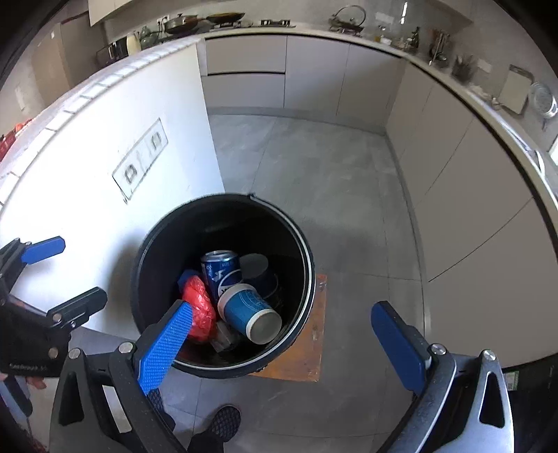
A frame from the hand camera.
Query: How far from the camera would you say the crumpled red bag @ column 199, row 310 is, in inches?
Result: That's 11.2 in.
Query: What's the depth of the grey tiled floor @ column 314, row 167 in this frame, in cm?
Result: It's 127.4 cm away.
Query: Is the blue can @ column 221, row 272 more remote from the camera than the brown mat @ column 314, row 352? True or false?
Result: False.
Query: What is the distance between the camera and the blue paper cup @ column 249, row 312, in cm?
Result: Around 26.9 cm.
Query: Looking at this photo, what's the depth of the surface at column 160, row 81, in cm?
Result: 30.2 cm from the camera.
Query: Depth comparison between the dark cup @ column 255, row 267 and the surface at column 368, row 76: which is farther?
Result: Probably the surface at column 368, row 76.
